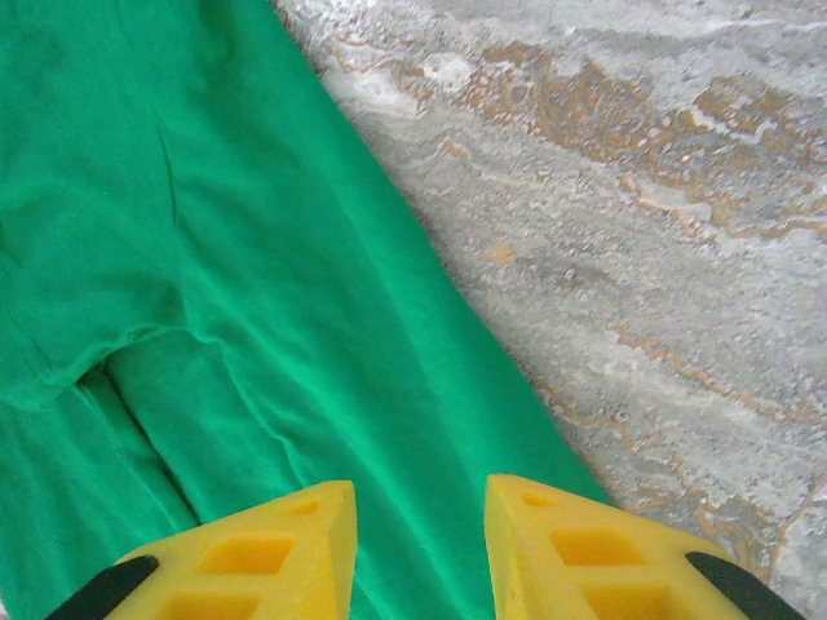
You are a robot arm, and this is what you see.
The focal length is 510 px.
Query: How much lateral travel brings the tool tip in line with the green cloth at [237, 328], in mm? Answer in JSON. Positive means right.
Result: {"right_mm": -68}
